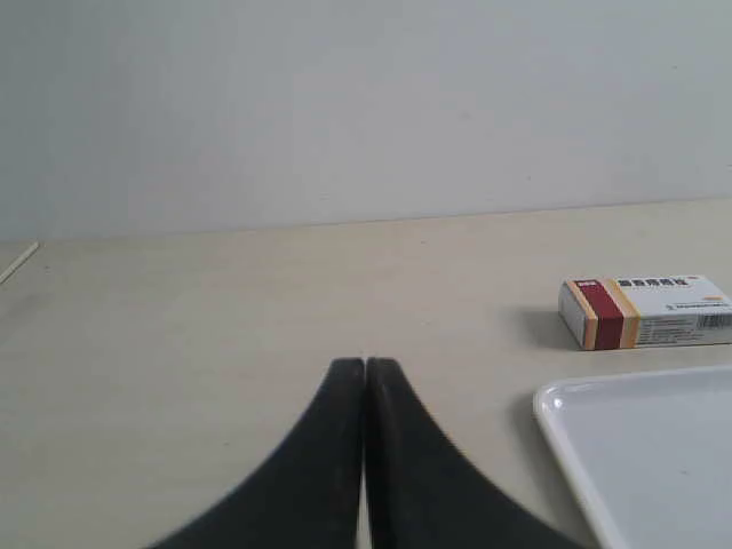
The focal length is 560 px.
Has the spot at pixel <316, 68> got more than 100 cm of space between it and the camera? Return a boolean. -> False
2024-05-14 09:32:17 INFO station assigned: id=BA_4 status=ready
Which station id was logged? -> BA_4
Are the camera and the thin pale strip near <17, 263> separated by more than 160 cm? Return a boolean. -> False
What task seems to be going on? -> It may be picking up the box and putting it in the tray, but no grasp has started yet.
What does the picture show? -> A pale tabletop against a plain light wall, with a small printed box and a white tray on the right and dark gripper fingers at the bottom.
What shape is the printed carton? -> It is a flat rectangular box.
